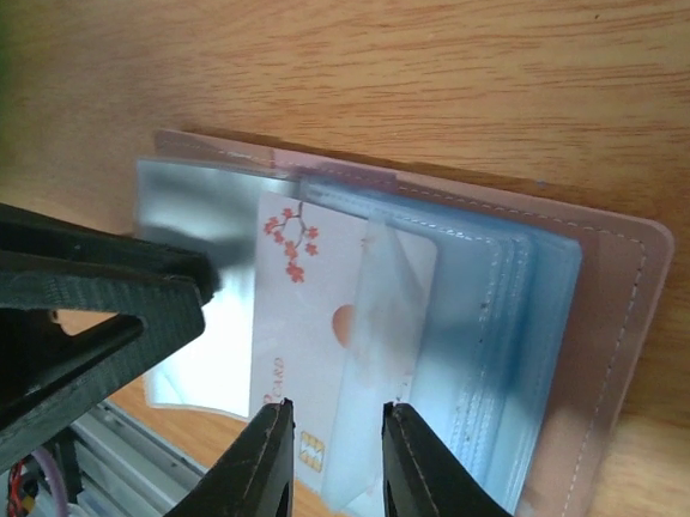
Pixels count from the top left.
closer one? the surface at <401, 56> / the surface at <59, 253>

surface at <401, 56>

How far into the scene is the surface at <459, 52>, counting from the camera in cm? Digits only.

10.2

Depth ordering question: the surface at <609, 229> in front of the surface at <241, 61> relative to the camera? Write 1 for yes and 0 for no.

1

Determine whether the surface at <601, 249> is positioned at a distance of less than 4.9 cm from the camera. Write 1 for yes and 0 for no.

0

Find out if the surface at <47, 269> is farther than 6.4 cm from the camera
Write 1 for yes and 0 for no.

1

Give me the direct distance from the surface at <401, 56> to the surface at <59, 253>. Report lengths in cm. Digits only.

11.4

